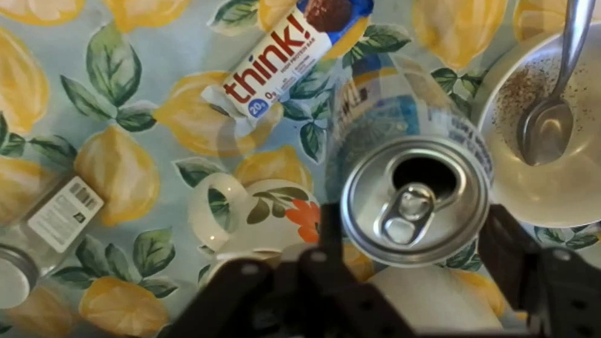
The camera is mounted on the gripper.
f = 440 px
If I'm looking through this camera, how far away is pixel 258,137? ~13.8 in
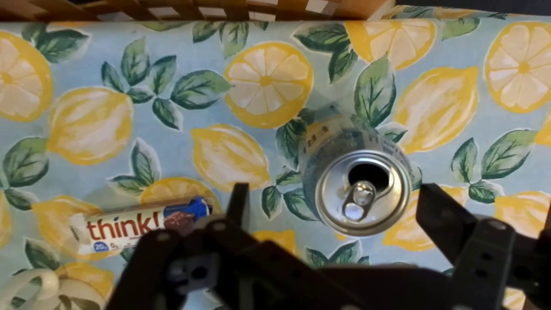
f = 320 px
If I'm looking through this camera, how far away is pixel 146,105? ~11.3 in
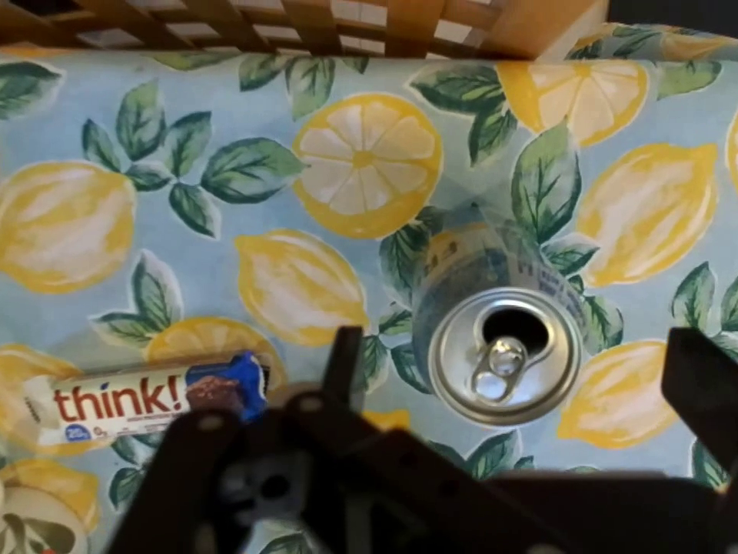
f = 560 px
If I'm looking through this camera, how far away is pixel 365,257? ~12.2 in
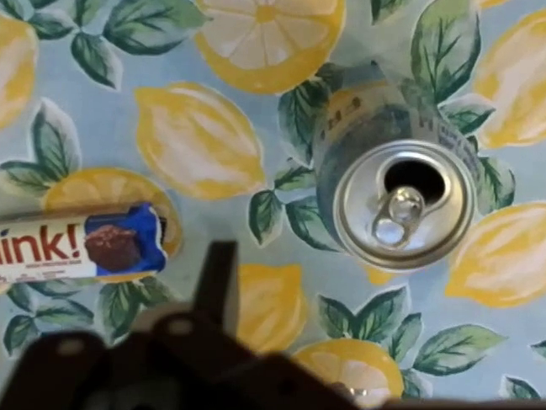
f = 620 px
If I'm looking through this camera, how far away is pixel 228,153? ~13.8 in
